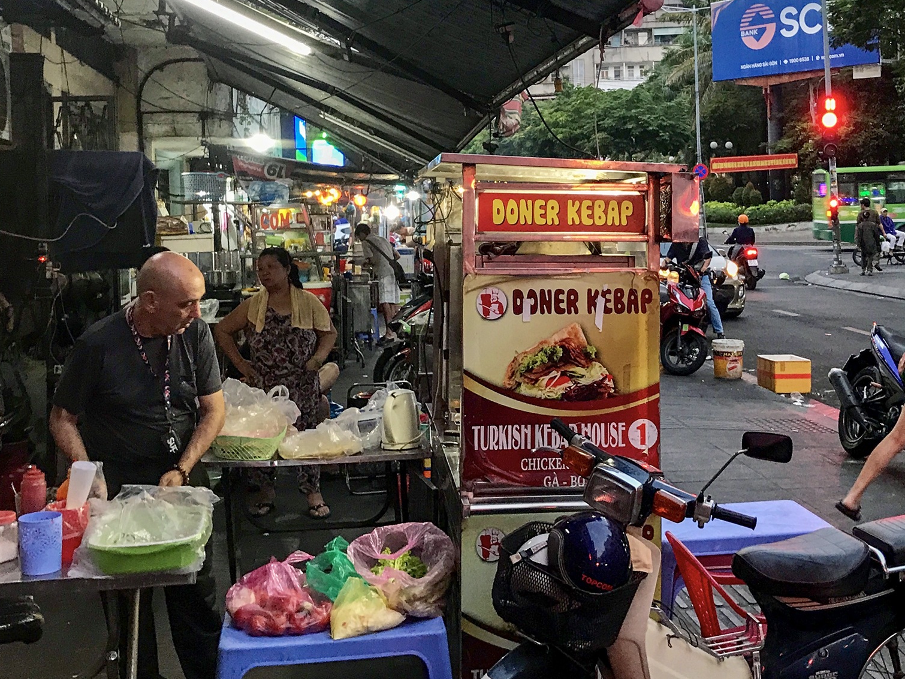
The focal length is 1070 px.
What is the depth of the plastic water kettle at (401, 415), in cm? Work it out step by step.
Edges: (401, 388), (401, 449)
Actual size ≈ 30.0 cm
Apparent size = 449 - 388 = 61 px
Distance = focal length × actual size / apparent size = 1070 × 30.0 / 61 = 526.2 cm
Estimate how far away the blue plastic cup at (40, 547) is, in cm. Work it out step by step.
Edges: (40, 510), (40, 575)
Actual size ≈ 20.6 cm
Apparent size = 575 - 510 = 65 px
Distance = focal length × actual size / apparent size = 1070 × 20.6 / 65 = 339.1 cm
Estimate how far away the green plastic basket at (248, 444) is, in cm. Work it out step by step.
Edges: (211, 448), (280, 444)
Actual size ≈ 33.3 cm
Apparent size = √((280 - 211)² + (448 - 444)²) = 69 px
Distance = focal length × actual size / apparent size = 1070 × 33.3 / 69 = 516.4 cm
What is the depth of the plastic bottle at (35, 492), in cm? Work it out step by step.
Edges: (34, 465), (33, 512)
Actual size ≈ 16.8 cm
Apparent size = √((34 - 33)² + (512 - 465)²) = 47 px
Distance = focal length × actual size / apparent size = 1070 × 16.8 / 47 = 382.5 cm
